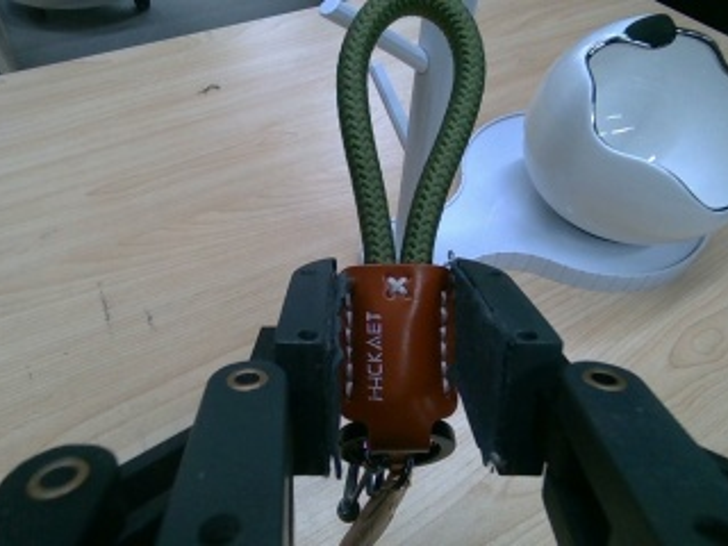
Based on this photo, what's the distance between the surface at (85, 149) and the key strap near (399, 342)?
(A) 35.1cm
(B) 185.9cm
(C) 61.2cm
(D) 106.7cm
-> (A) 35.1cm
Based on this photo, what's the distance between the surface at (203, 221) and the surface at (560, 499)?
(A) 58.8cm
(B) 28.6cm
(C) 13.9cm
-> (B) 28.6cm
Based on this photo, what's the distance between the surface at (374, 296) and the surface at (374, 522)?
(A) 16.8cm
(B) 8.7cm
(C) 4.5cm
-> (C) 4.5cm
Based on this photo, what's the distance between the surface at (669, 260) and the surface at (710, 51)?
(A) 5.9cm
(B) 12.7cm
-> (B) 12.7cm
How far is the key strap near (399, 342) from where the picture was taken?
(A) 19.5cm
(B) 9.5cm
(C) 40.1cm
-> (B) 9.5cm
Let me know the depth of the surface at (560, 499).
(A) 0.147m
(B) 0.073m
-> (B) 0.073m
